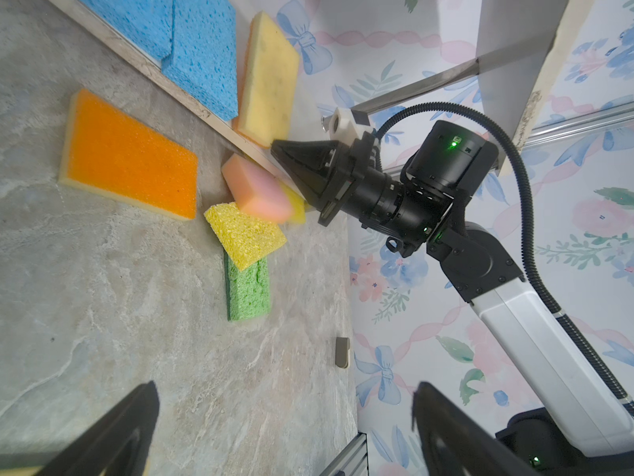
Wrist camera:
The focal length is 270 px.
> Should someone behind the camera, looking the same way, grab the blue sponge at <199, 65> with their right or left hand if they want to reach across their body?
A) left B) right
B
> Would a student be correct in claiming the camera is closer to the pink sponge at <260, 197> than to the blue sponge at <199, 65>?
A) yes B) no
B
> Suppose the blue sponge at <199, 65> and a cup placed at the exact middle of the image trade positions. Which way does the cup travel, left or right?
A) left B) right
A
